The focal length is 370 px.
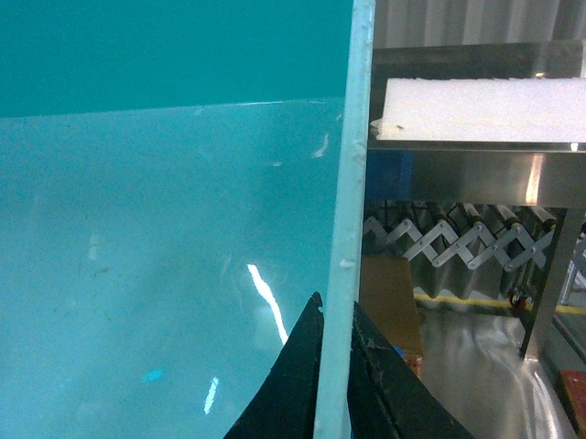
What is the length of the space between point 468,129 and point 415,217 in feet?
2.703

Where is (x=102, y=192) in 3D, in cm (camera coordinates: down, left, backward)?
(-1.8, 10.3, -19.5)

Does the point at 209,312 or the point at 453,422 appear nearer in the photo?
the point at 453,422

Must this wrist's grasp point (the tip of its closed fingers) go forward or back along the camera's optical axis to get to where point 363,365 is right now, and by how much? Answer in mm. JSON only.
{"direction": "back", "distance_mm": 25}

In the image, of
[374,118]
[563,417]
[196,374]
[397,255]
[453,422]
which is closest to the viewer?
[453,422]

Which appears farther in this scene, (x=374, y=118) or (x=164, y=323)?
(x=374, y=118)

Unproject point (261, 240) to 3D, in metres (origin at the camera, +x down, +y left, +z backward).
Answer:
(0.006, 0.016, -0.169)

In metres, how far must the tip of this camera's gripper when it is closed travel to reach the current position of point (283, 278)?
0.062

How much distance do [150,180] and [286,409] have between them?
0.157 meters

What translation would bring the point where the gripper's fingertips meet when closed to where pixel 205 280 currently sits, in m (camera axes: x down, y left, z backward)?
(0.002, 0.052, -0.070)

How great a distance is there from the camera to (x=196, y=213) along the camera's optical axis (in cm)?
18.1

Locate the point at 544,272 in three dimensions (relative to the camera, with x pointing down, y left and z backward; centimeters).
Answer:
(12.1, -64.7, -95.5)

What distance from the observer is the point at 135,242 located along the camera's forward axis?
185mm

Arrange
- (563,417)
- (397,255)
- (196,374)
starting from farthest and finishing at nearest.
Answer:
1. (397,255)
2. (563,417)
3. (196,374)

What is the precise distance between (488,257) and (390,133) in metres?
0.899

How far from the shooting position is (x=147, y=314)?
174 millimetres

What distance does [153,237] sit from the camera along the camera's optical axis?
7.23 inches

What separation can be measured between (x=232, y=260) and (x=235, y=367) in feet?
0.153

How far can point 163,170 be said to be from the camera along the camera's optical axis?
190 mm

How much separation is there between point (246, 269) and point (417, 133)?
41.5cm

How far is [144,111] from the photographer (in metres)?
0.201

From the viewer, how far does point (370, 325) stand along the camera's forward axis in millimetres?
85

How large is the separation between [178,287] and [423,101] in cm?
51.9

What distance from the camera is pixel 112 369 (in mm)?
168

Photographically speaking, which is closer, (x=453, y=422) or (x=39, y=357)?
(x=453, y=422)

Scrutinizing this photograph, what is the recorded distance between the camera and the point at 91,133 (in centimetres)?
20.6

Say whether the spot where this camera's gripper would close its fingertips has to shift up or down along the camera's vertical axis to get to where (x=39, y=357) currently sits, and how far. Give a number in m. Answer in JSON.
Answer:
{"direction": "down", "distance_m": 0.040}
